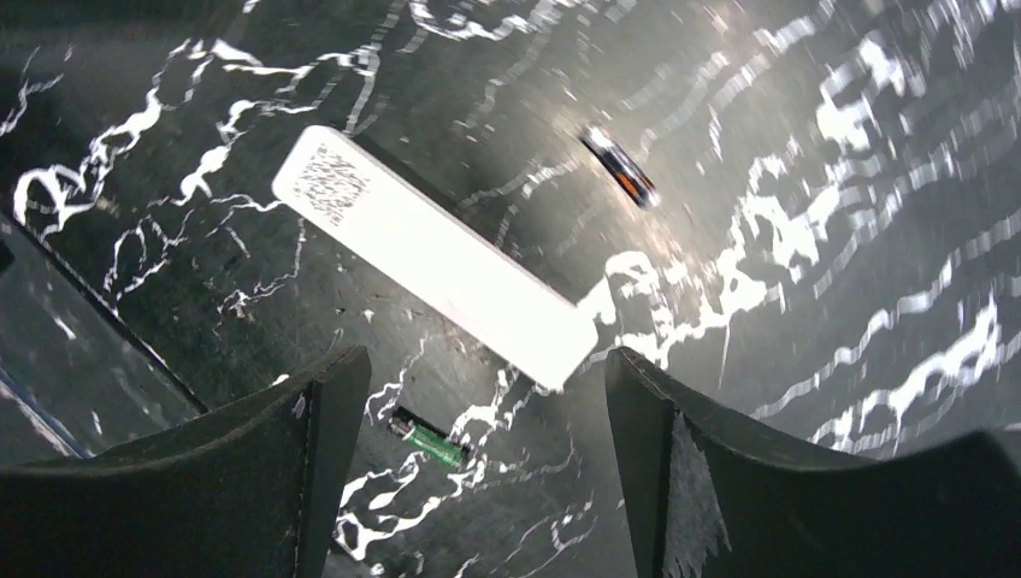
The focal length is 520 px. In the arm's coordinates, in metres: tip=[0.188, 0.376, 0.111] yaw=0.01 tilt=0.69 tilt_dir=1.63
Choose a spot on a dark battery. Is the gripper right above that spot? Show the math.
Dark battery: pixel (618, 163)
Spot straight below the gripper: (497, 302)
Error right in the image ≈ 0.052 m
Error up in the image ≈ 0.058 m
Image right, in the arm's axes = (cos(yaw), sin(yaw)) = (cos(0.01), sin(0.01)) = (1.000, 0.010)
Image up, in the arm's axes = (-sin(yaw), cos(yaw)) = (-0.010, 1.000)
Move = error right · image right + error up · image up = 0.052 · (1.000, 0.010) + 0.058 · (-0.010, 1.000) = (0.051, 0.059) m
Goal = tip + move = (0.188, 0.376) + (0.051, 0.059) = (0.239, 0.435) m
Length of the move = √(0.051² + 0.059²) = 0.078 m
Lined up (within 0.02 m)? 0.078 ≥ 0.02, so no
